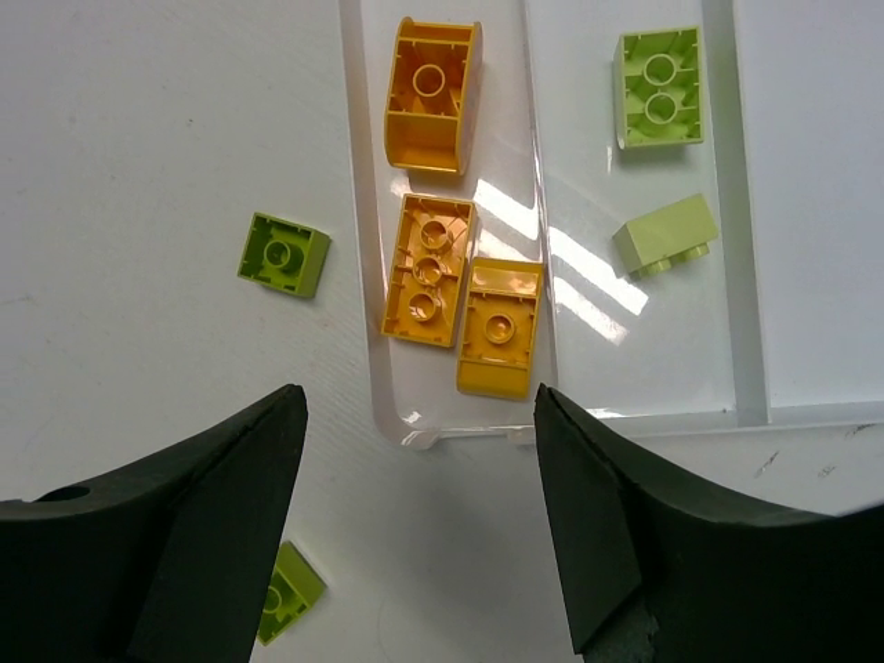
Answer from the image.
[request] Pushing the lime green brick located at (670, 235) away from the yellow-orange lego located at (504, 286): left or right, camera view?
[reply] Right.
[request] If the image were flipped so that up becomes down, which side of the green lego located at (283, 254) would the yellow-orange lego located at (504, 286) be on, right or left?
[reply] Right.
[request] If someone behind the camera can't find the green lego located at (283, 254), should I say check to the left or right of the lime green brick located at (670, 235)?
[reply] Left.
